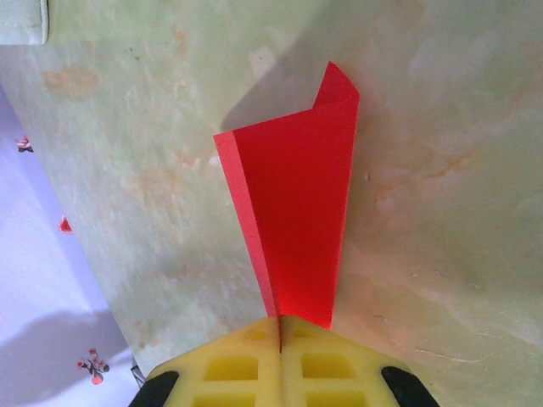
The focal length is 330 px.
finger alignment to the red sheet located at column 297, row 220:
0.6 centimeters right / 2.1 centimeters up
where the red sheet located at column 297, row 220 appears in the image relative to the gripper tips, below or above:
above
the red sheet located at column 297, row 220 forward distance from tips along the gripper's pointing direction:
2.8 centimeters
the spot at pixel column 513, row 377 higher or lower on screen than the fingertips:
lower
